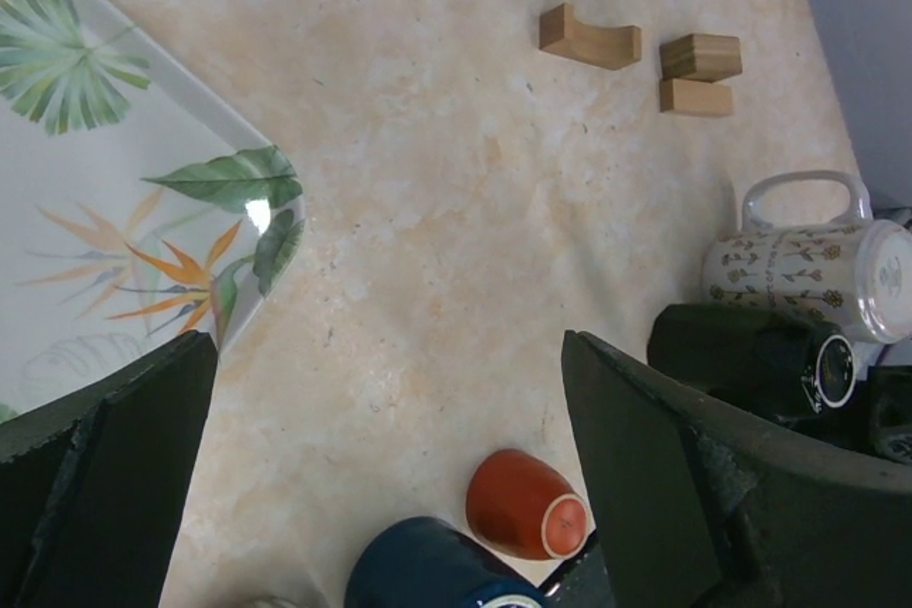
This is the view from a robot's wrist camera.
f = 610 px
the orange mug from gripper fingertips (centimetres): 25.5
